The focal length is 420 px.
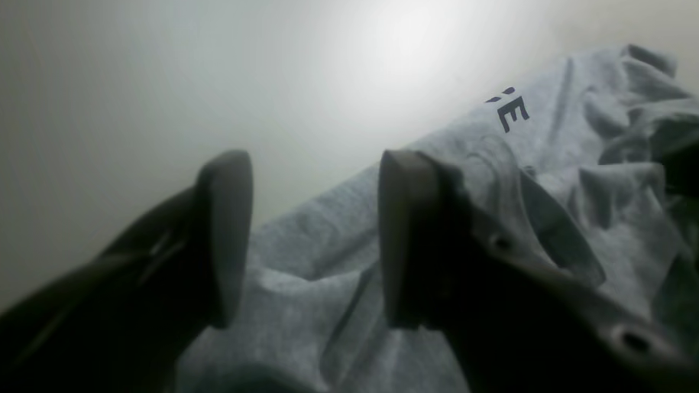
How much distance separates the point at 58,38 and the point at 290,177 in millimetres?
134

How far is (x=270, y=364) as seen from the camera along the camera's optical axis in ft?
0.593

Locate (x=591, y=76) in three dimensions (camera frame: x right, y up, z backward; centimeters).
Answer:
(20.5, 10.2, -36.3)

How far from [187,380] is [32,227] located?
0.306 ft

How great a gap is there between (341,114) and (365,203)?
59 millimetres

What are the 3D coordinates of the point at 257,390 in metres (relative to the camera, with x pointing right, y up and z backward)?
(-0.039, -0.082, -0.173)

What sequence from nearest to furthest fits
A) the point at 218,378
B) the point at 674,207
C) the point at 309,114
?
the point at 218,378 → the point at 309,114 → the point at 674,207

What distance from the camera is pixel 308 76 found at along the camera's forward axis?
0.249 meters

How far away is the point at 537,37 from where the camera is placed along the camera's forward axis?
35.0cm

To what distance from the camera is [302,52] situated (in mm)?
252

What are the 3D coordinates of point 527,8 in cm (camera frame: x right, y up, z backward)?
(14.9, 15.7, -35.7)

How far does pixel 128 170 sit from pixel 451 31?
242mm

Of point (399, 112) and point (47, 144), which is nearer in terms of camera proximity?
point (47, 144)

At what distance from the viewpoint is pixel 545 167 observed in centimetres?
31.2

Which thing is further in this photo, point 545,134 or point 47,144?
point 545,134

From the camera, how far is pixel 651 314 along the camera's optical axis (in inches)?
11.56

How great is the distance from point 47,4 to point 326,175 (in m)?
0.166

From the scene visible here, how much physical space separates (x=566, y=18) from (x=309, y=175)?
29.5 cm

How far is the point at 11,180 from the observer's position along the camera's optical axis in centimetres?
17.2

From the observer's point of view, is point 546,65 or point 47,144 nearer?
point 47,144

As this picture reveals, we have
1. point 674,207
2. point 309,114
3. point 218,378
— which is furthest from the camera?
point 674,207

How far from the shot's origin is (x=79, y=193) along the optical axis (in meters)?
0.181

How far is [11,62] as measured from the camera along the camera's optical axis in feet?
0.610
